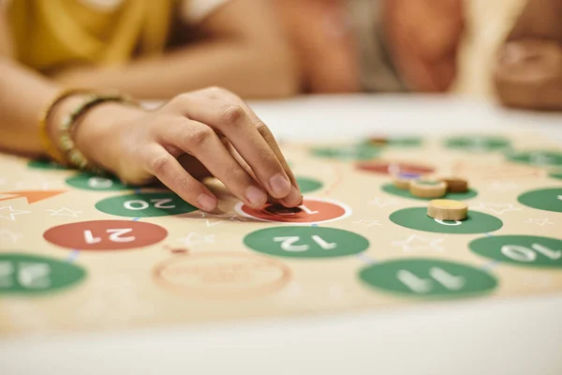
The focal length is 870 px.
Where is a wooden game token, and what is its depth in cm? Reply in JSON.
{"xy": [447, 210], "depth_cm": 57.7}
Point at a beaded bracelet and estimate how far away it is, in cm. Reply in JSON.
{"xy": [72, 127], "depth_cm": 71.3}
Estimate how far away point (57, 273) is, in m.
0.480
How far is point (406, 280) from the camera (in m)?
0.482
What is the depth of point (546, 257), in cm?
51.5
